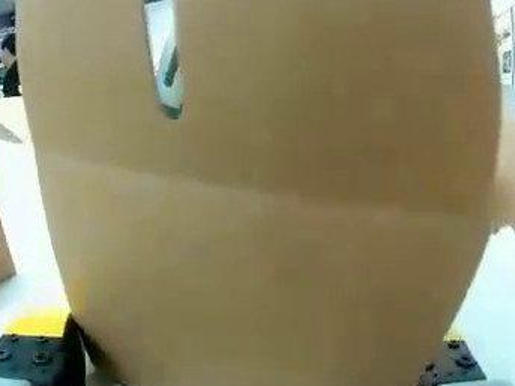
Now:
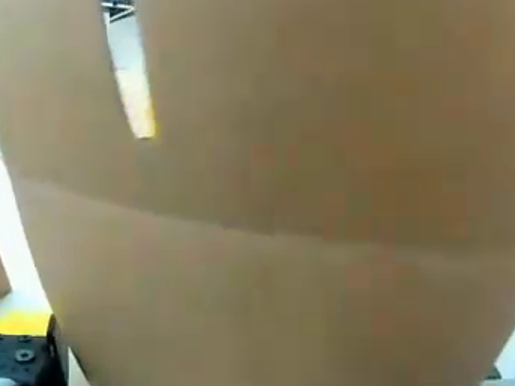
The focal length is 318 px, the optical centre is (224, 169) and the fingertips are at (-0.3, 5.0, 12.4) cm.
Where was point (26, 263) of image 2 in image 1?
[37, 242]
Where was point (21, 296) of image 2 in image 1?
[28, 281]
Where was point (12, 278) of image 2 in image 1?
[17, 262]
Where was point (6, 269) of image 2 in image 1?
[12, 253]
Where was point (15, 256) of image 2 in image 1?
[19, 241]
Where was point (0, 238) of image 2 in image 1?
[6, 222]
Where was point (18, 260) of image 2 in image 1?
[22, 245]
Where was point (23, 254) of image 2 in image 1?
[34, 234]
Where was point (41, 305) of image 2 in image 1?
[55, 299]
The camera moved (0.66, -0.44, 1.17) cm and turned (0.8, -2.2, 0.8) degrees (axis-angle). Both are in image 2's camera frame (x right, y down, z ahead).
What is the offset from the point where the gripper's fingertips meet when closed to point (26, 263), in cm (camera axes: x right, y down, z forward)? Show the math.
Match in image 1: (37, 242)
Lens distortion: too large to triangulate
Depth by eye ≈ 16.7 cm
Right of the camera ≈ -12.6 cm
Down from the camera ≈ 6.0 cm
From the fingertips = (right, down, depth) - fingertips = (-12.6, 6.0, 16.7) - (-0.3, 5.0, 12.4) = (-12.3, 1.0, 4.3) cm
Between the fingers? no
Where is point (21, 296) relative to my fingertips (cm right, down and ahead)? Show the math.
Match in image 1: (28, 281)
Lens distortion: too large to triangulate
Depth by eye ≈ 13.5 cm
Right of the camera ≈ -10.9 cm
Down from the camera ≈ 6.8 cm
From the fingertips = (right, down, depth) - fingertips = (-10.9, 6.8, 13.5) - (-0.3, 5.0, 12.4) = (-10.6, 1.8, 1.1) cm
Between the fingers? no
